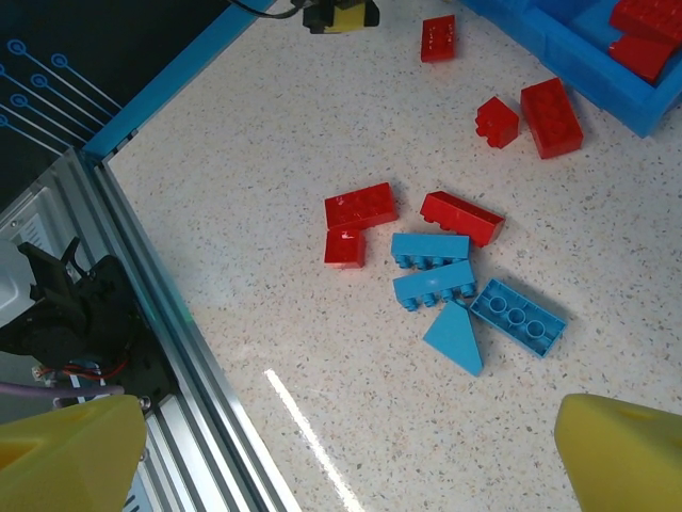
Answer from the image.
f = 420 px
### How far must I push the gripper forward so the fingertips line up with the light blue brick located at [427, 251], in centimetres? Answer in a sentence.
The axial distance from the jaws to the light blue brick located at [427, 251] is 24.4 cm.

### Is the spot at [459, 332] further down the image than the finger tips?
No.

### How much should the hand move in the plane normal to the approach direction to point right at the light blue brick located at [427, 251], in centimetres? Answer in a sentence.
The alignment correction needed for the light blue brick located at [427, 251] in gripper coordinates is 6.8 cm right and 7.3 cm down.

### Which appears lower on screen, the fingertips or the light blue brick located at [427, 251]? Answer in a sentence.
The fingertips are lower in the image.

